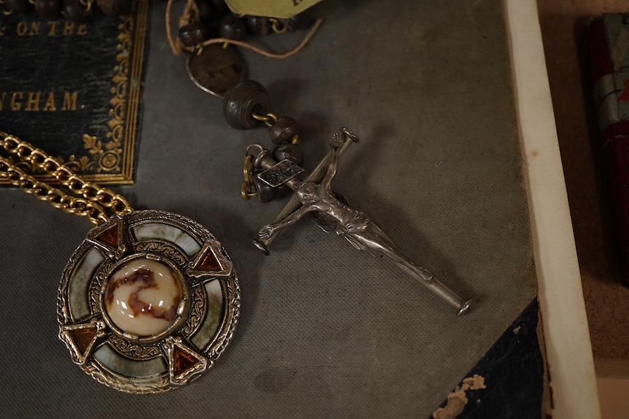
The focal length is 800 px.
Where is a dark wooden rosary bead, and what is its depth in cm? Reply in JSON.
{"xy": [245, 104], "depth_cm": 22.7}
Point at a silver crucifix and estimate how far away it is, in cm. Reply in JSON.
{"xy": [337, 214], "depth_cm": 21.4}
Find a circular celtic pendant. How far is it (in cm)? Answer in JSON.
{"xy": [148, 302], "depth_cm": 20.7}
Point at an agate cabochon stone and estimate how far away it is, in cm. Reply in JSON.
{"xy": [142, 297], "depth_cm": 20.7}
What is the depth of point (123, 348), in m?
0.213
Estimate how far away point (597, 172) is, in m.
0.249
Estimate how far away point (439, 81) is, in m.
0.238
